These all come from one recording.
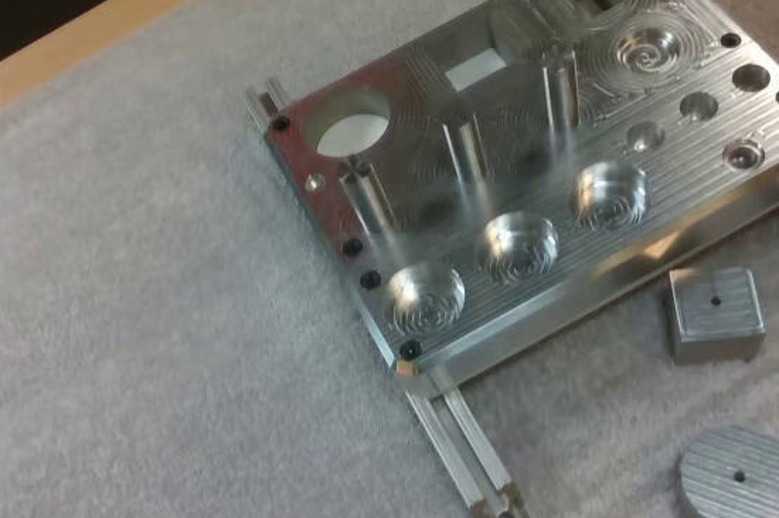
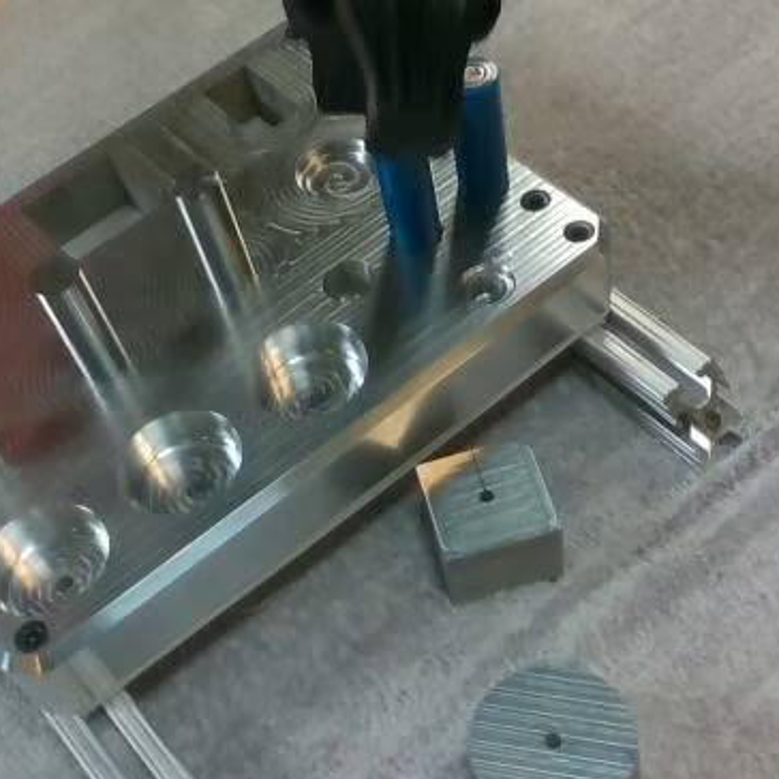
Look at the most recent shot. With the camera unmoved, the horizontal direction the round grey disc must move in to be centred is left.
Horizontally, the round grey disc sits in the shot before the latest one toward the right.
